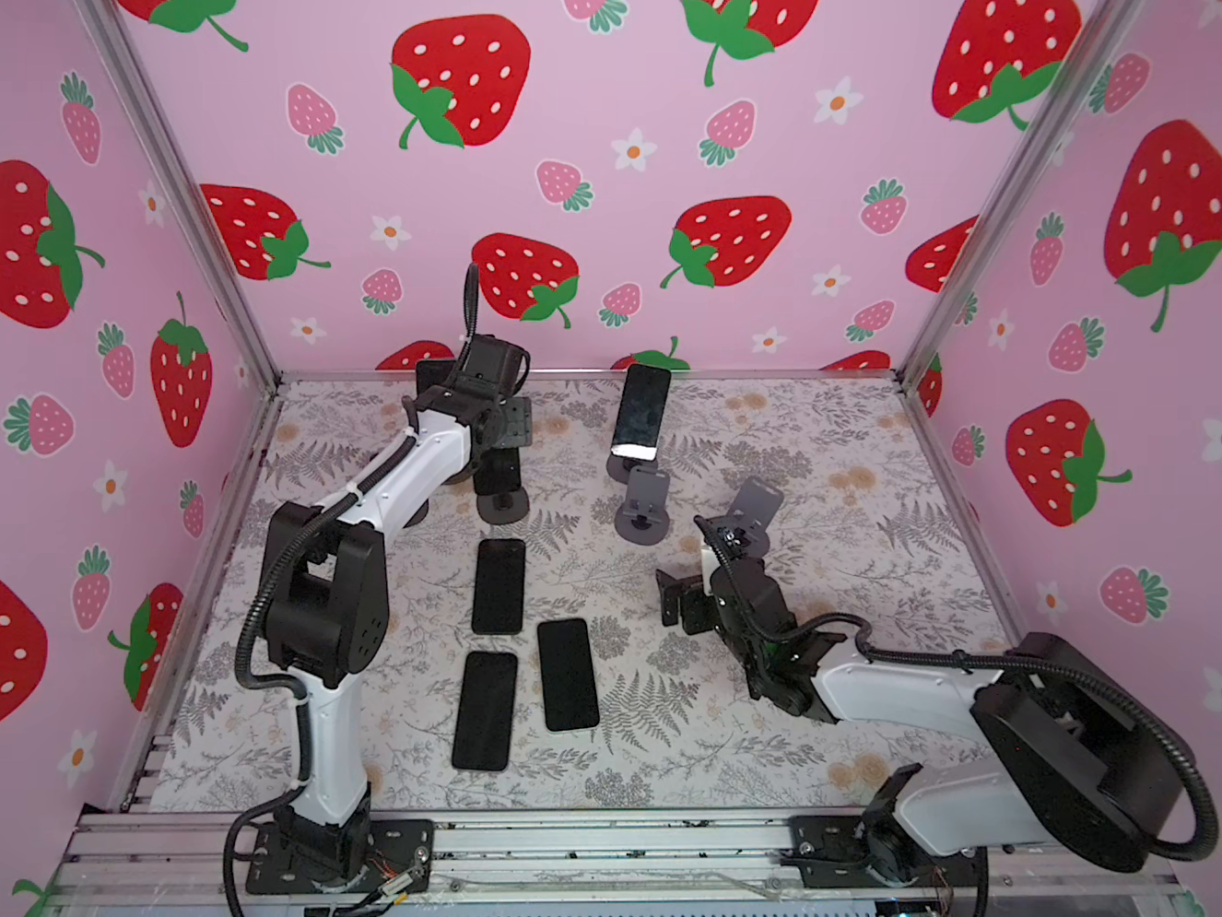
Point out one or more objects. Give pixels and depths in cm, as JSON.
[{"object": "silver edged black phone", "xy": [569, 698], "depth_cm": 87.5}, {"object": "purple edged black phone", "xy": [487, 708], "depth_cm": 86.3}, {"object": "black phone", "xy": [433, 373], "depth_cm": 100.6}, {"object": "black phone", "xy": [500, 570], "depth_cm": 98.2}, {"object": "green edged black phone", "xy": [639, 429], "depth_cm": 103.7}, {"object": "grey stand", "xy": [621, 466], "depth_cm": 111.0}]
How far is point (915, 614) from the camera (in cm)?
94.6
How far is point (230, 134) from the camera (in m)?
0.935
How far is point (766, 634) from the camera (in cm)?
67.5
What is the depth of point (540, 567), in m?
0.987
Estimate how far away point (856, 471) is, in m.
1.109
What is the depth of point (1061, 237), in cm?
91.1
